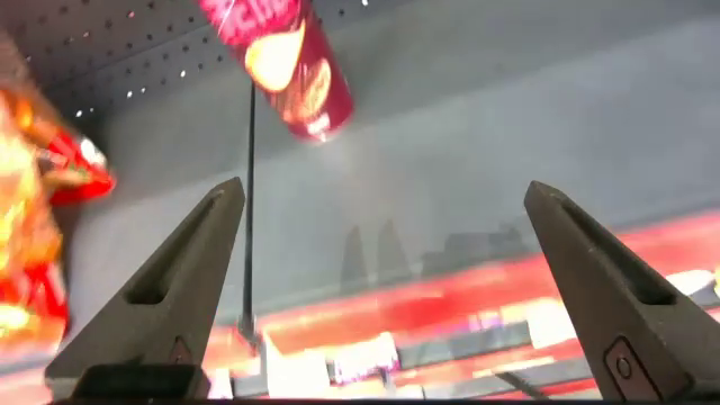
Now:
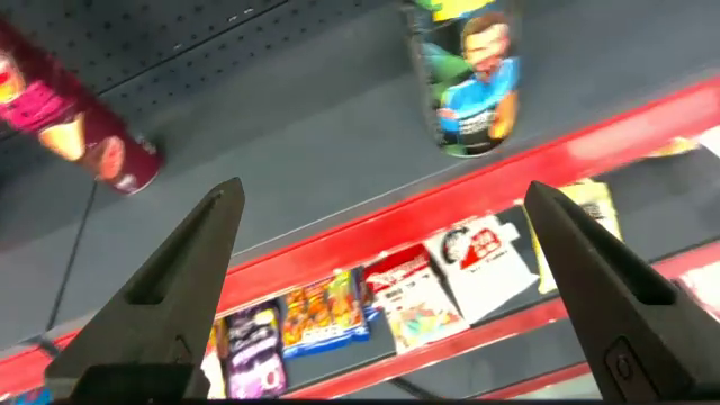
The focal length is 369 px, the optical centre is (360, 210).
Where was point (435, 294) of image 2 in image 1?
hidden
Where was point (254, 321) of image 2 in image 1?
hidden
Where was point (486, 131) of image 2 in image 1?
out of view
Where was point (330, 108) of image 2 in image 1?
[620, 49]
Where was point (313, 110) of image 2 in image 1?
[588, 50]
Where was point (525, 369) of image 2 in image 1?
hidden
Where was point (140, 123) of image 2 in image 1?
hidden
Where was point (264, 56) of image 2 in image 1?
out of view
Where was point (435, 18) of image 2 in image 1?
out of view
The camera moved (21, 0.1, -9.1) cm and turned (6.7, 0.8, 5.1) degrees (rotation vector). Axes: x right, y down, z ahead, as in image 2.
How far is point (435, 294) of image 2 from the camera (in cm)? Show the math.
In image 1: hidden, so can't triangulate
Depth by eye ≈ 63.2 cm
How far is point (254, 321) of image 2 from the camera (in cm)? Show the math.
In image 1: hidden, so can't triangulate
Depth by eye ≈ 73.6 cm
